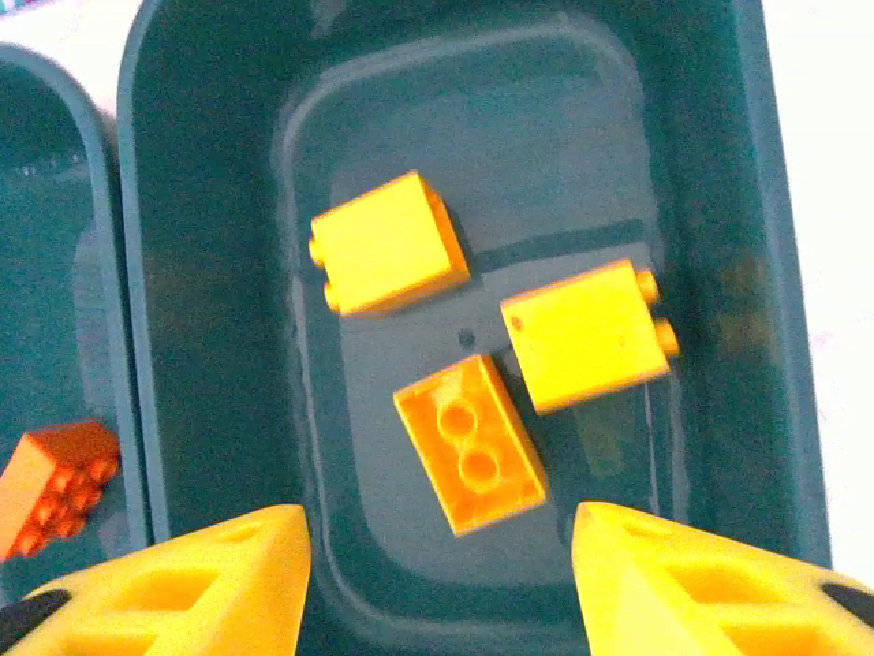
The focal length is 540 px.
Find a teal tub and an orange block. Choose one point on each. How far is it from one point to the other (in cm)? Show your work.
Teal tub: pixel (587, 133), depth: about 18.0 cm
Orange block: pixel (462, 422), depth: about 16.9 cm
Offset across the image: about 10.5 cm
Depth offset = 18.0 - 16.9 = 1.1 cm
Straight-line distance = sqrt(offset across the image^2 + depth offset^2) = sqrt(10.5^2 + 1.1^2) = 10.6 cm
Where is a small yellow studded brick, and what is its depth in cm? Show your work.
Location: (587, 338)
Opposite edges: (518, 359), (650, 315)
Span in the image = sqrt((650 - 518)^2 + (359 - 315)^2) = 139 px
Real span: about 3.8 cm
Depth = focal length * real span / span in the image = 540 * 3.8 / 139 = 14.8 cm
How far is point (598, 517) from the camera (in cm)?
8.2
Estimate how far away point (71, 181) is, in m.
0.232
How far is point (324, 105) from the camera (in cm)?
20.2
